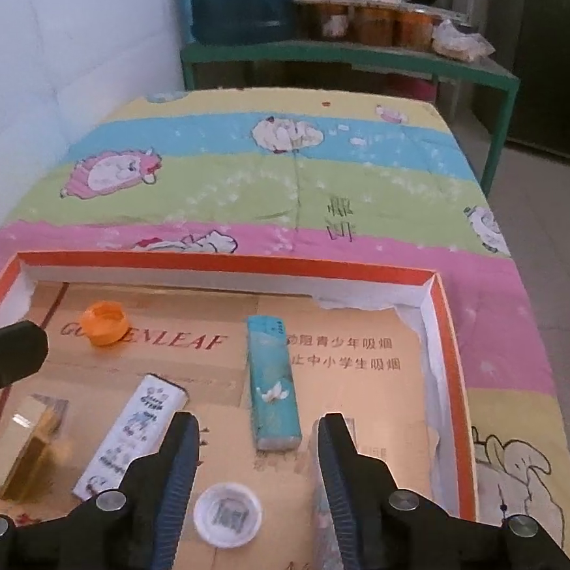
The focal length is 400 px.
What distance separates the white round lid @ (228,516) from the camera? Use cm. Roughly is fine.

Around 17 cm

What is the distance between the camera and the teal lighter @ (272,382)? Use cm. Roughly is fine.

Around 21 cm

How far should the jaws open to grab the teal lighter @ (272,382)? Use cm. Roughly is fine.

Around 2 cm

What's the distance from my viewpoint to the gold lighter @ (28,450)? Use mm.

Around 181 mm

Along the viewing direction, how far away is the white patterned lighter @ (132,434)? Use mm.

Around 188 mm

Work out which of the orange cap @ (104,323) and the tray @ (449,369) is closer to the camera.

The tray

